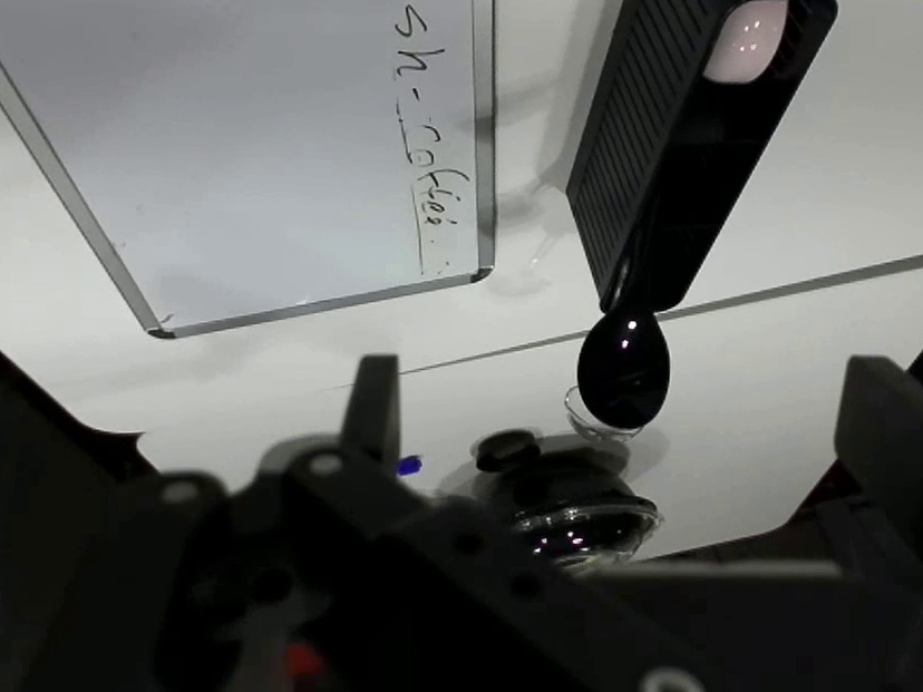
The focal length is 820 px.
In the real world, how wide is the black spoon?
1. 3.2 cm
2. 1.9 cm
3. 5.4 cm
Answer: 3
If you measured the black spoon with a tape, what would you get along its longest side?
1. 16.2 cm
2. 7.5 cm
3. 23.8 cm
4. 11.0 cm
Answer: 2
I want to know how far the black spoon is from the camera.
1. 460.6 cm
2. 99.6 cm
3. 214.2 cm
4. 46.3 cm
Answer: 4
